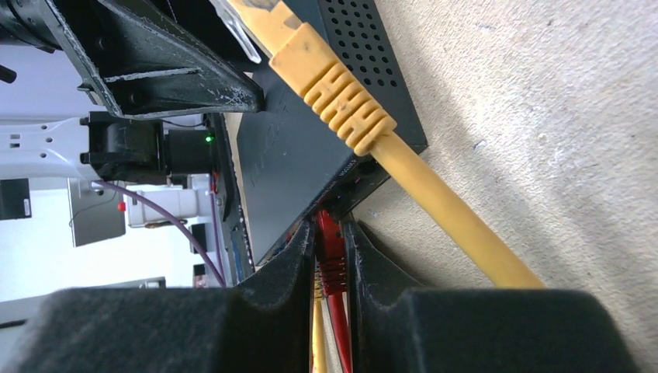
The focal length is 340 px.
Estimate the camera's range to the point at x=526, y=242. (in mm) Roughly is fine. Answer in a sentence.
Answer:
The z-distance from the camera to the point at x=526, y=242 is 78 millimeters.
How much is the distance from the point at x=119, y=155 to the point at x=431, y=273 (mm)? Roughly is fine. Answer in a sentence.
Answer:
The Euclidean distance from the point at x=119, y=155 to the point at x=431, y=273 measures 406 millimeters.
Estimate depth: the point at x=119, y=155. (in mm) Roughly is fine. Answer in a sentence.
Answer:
Relative to the camera, the point at x=119, y=155 sits at a depth of 391 millimeters.
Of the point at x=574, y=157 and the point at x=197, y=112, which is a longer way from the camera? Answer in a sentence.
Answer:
Out of the point at x=574, y=157 and the point at x=197, y=112, the one further from the camera is the point at x=197, y=112.
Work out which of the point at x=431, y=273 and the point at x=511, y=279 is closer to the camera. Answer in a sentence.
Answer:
Of the point at x=431, y=273 and the point at x=511, y=279, the camera is closer to the point at x=511, y=279.
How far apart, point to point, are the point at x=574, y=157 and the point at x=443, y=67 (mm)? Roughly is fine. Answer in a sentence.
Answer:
The distance separating the point at x=574, y=157 and the point at x=443, y=67 is roughly 45 millimeters.
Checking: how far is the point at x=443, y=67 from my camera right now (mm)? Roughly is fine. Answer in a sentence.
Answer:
The point at x=443, y=67 appears at a camera distance of 97 millimeters.
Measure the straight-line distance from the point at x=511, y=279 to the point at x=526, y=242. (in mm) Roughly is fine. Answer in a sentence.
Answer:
The segment joining the point at x=511, y=279 and the point at x=526, y=242 has a length of 16 millimeters.
